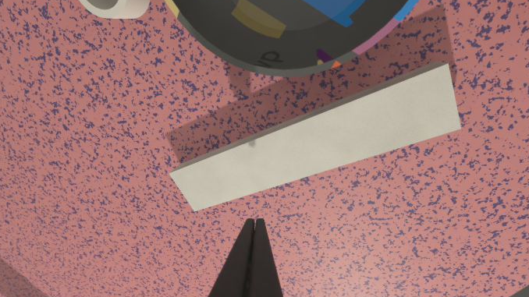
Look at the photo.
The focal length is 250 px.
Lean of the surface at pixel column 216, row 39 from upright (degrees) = 19 degrees
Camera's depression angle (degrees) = 64 degrees
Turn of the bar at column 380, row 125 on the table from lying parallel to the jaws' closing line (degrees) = 25 degrees
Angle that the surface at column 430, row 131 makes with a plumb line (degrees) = 90 degrees
